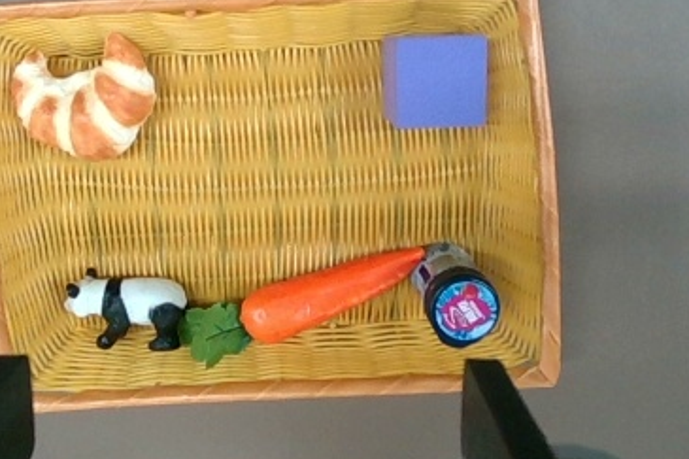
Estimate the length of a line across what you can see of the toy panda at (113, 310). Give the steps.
Physical size ≈ 8.7 cm
Opposite edges: (64, 304), (180, 319)
Apparent size = √((180 - 64)² + (319 - 304)²) = 117 px
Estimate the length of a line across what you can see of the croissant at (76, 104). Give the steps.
Physical size ≈ 9.7 cm
Opposite edges: (20, 118), (153, 85)
Apparent size = √((153 - 20)² + (118 - 85)²) = 137 px
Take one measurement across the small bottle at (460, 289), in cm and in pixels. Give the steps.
Physical size ≈ 4.3 cm
Opposite edges: (425, 307), (484, 278)
Apparent size = √((484 - 425)² + (307 - 278)²) = 66 px
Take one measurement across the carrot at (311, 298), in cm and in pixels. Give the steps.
Physical size ≈ 14.1 cm
Opposite edges: (244, 325), (423, 253)
Apparent size = √((423 - 244)² + (325 - 253)²) = 193 px
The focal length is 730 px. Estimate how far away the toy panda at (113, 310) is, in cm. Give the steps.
Depth = focal length × physical size / apparent size = 730 × 8.7 / 117 = 54.3 cm
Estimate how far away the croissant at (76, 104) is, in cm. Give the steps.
Depth = focal length × physical size / apparent size = 730 × 9.7 / 137 = 51.7 cm
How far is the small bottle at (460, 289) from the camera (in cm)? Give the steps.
Depth = focal length × physical size / apparent size = 730 × 4.3 / 66 = 47.6 cm
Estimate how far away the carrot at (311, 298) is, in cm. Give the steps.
Depth = focal length × physical size / apparent size = 730 × 14.1 / 193 = 53.3 cm
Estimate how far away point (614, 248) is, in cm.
56.6
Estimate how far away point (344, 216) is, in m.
0.557
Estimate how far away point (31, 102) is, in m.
0.511
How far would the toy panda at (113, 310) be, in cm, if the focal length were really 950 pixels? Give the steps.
Depth = focal length × physical size / apparent size = 950 × 8.7 / 117 = 70.6 cm
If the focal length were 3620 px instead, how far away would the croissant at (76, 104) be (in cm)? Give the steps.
Depth = focal length × physical size / apparent size = 3620 × 9.7 / 137 = 256.3 cm
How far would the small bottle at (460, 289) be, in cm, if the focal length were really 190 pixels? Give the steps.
Depth = focal length × physical size / apparent size = 190 × 4.3 / 66 = 12.4 cm
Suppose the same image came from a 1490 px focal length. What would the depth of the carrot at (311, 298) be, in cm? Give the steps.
Depth = focal length × physical size / apparent size = 1490 × 14.1 / 193 = 108.9 cm
